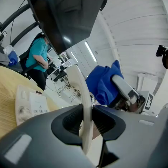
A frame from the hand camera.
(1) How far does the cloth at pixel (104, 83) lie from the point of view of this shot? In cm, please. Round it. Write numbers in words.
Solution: fourteen centimetres
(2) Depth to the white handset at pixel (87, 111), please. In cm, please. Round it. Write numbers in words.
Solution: ten centimetres
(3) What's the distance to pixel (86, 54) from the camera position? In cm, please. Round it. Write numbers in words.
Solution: three hundred seventy-one centimetres
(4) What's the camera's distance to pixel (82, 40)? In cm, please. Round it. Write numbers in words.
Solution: eighty-one centimetres
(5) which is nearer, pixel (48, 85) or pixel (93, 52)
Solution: pixel (48, 85)
